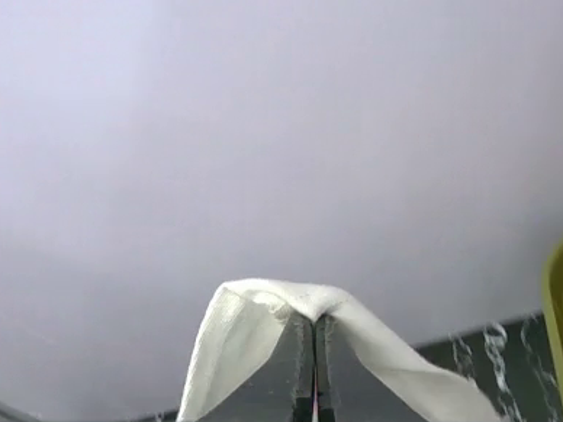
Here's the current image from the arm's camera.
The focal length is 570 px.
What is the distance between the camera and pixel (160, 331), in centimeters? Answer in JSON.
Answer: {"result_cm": 74.6}
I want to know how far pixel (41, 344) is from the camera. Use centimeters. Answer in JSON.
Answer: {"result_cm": 78.3}
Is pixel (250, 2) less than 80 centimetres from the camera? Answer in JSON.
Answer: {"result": true}
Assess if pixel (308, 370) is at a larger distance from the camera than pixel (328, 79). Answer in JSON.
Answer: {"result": false}
